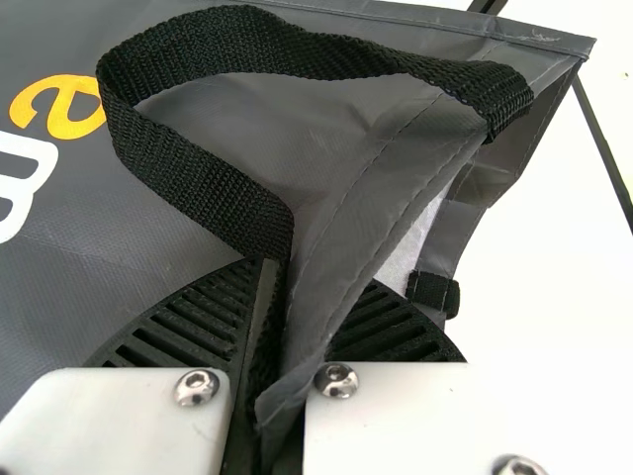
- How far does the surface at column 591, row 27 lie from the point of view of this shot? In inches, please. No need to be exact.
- 21 in
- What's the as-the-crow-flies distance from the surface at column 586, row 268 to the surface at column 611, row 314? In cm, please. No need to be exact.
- 5 cm
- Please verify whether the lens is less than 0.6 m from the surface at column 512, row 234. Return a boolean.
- True
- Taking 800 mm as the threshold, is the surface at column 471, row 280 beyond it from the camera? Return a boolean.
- False
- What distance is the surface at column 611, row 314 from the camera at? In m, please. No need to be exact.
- 0.39 m
